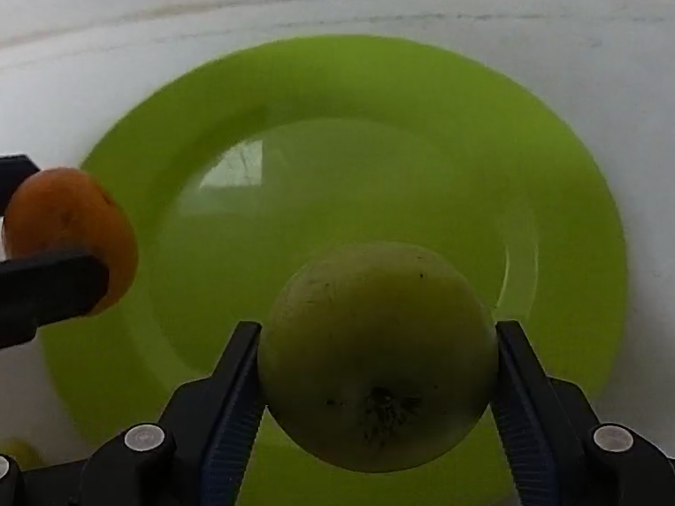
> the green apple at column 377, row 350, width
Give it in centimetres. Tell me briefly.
I'd estimate 4.5 centimetres.
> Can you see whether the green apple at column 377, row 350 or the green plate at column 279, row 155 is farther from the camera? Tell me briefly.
It's the green plate.
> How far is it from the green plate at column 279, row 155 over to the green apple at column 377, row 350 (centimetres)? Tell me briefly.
roughly 15.4 centimetres
